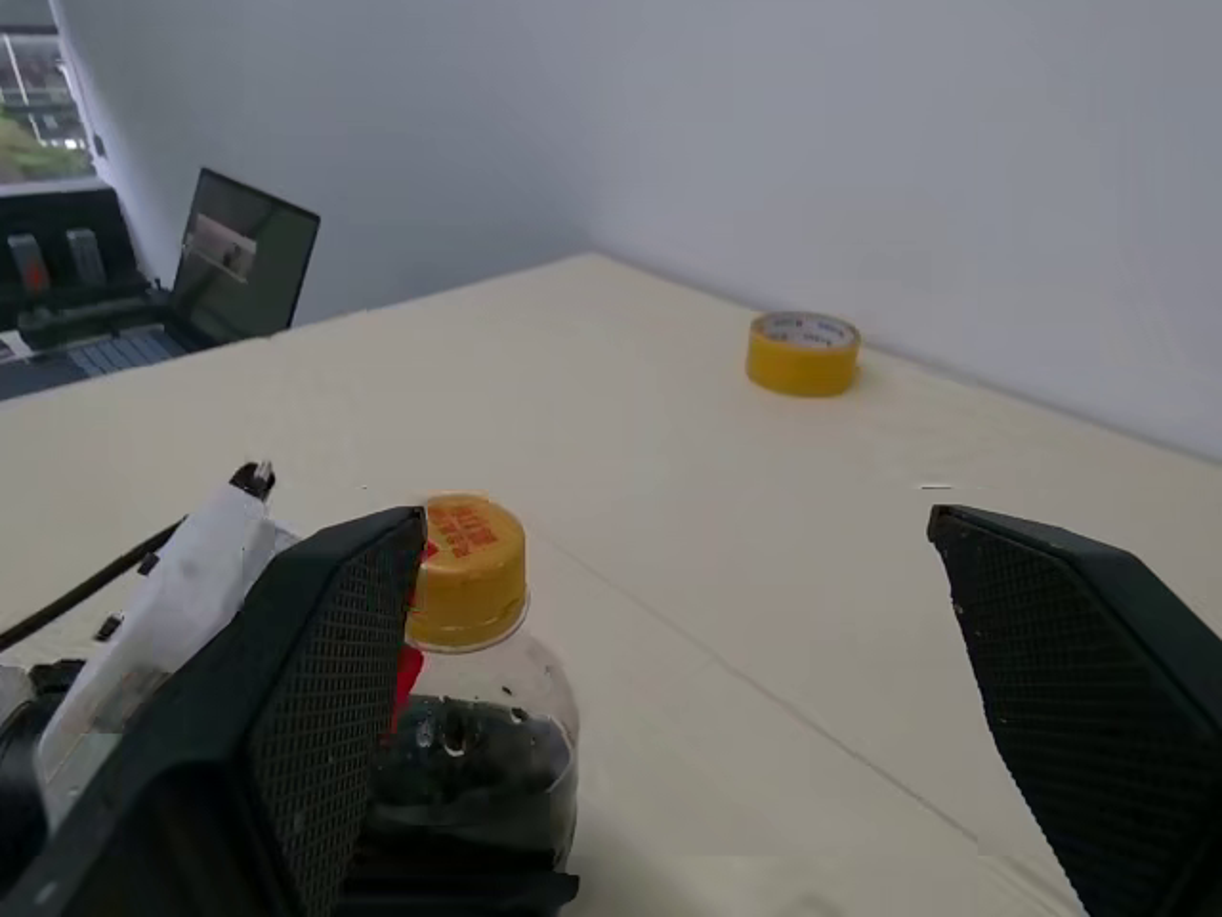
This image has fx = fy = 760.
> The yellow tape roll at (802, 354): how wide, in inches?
3.3 inches
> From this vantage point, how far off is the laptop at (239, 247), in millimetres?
948 millimetres
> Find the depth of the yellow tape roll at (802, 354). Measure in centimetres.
57.6 centimetres
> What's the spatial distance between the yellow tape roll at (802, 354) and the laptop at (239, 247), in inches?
29.1 inches
